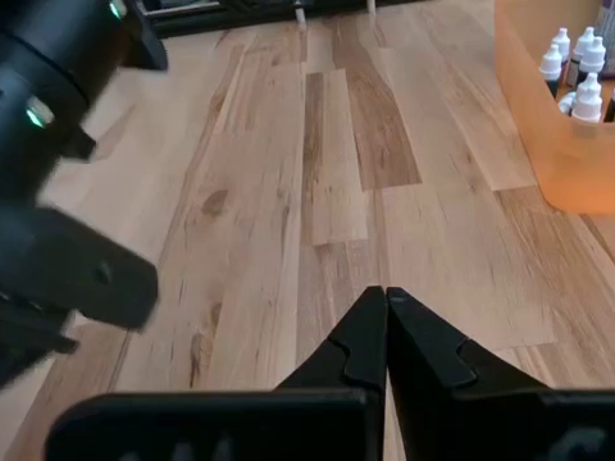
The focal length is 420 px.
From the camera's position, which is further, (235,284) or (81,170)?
(81,170)

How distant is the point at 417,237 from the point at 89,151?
7.18 inches

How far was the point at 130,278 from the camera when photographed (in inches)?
5.07

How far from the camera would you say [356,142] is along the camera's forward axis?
1.157 feet

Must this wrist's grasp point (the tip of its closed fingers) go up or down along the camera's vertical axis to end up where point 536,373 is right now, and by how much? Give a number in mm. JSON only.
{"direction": "down", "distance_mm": 46}

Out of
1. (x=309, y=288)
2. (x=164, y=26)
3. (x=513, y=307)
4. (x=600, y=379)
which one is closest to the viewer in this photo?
(x=600, y=379)

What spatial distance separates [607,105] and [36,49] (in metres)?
0.351

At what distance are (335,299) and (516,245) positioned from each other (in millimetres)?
113

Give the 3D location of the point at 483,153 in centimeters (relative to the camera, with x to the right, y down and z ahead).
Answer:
(13.7, -6.0, 31.1)

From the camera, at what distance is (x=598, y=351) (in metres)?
0.181

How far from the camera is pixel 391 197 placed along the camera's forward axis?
11.45 inches

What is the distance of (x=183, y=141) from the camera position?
404mm

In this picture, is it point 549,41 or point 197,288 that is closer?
point 197,288

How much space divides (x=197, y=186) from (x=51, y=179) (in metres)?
0.147

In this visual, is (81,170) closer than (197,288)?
No

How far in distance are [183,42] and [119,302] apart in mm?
619

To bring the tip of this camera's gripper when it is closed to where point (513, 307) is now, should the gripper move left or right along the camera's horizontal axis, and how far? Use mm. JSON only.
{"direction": "right", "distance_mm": 87}

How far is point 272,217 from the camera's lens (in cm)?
29.7

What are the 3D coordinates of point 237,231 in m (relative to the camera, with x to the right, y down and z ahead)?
(-0.047, 0.000, 0.292)

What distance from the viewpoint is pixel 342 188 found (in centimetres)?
30.8

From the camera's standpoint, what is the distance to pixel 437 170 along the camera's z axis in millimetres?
304

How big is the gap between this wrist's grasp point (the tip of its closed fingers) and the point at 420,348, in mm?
39

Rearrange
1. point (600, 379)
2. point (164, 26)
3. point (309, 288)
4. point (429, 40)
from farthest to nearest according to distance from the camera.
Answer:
point (164, 26) → point (429, 40) → point (309, 288) → point (600, 379)

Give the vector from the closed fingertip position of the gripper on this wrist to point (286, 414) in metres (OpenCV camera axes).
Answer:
(-0.022, -0.004, -0.073)

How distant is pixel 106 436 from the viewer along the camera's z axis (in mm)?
37

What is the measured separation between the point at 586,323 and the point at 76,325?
0.278m

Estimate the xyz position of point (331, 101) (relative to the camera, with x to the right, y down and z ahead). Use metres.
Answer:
(0.025, -0.130, 0.419)
